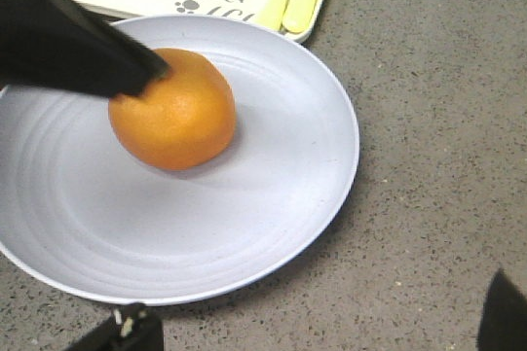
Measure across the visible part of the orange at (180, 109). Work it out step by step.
True size ≈ 7.2 cm
Edge pixels: (137, 158), (217, 69)
Size in pixels = √((217 − 137)² + (158 − 69)²) = 120 px
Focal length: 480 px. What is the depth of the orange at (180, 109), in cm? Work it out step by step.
Distance from the camera = focal length × true size / size in pixels = 480 × 7.2 / 120 = 28.8 cm
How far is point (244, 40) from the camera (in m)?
0.35
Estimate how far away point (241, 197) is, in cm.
30.0
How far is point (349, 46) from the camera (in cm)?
39.2
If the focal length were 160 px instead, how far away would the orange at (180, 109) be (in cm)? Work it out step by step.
Distance from the camera = focal length × true size / size in pixels = 160 × 7.2 / 120 = 9.6 cm
